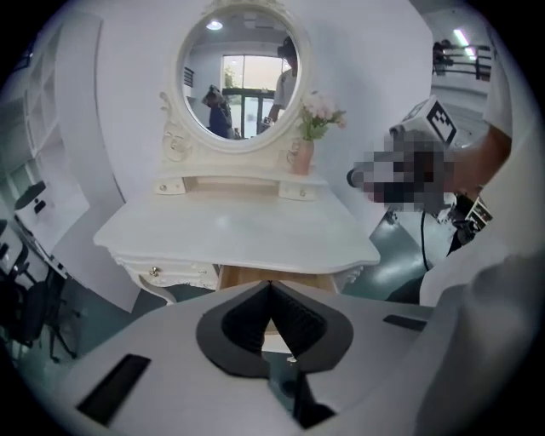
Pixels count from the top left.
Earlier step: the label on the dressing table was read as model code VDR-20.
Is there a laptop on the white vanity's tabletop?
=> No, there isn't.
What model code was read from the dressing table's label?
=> VDR-20
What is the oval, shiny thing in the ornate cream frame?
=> It is the mirror of a vanity table.
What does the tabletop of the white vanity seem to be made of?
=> Painted wood
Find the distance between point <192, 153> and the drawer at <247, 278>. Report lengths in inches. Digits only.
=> 21.4
